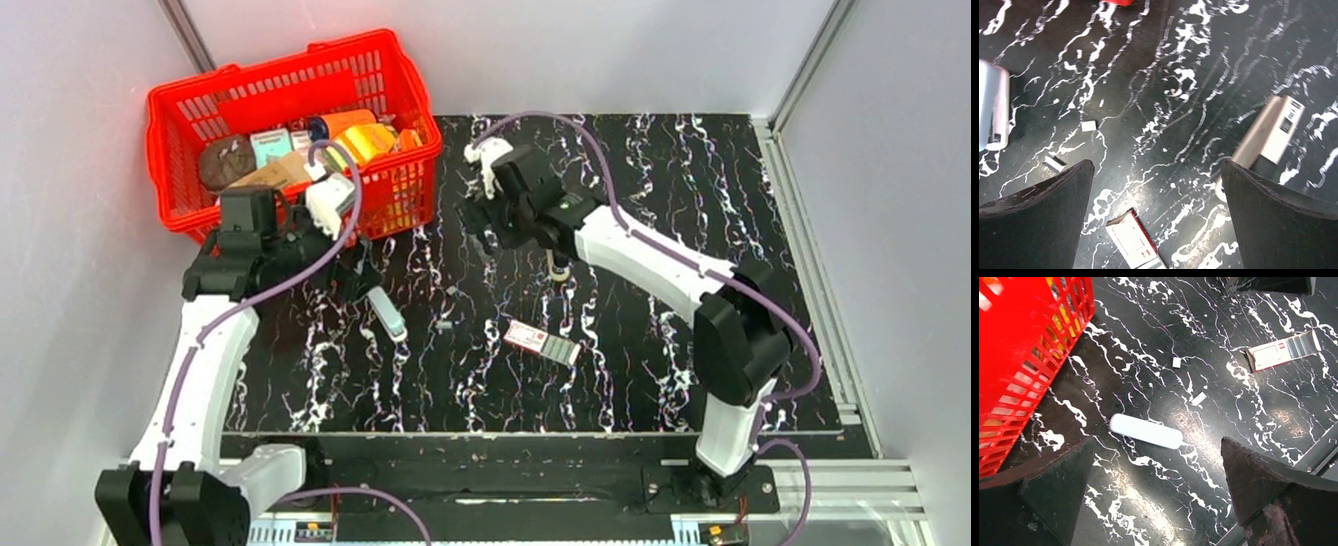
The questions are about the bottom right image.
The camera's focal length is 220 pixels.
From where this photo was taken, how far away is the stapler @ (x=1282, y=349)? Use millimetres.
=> The stapler @ (x=1282, y=349) sits about 368 millimetres away.
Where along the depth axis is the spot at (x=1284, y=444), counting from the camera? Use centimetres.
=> About 36.5 centimetres from the camera.
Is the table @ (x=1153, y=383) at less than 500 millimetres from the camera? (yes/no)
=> Yes
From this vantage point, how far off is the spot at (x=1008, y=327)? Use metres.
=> Maybe 0.188 metres.
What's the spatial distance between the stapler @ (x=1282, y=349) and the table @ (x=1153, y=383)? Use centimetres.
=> Estimated: 22.7 centimetres.
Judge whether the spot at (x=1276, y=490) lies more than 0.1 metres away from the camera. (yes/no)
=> No
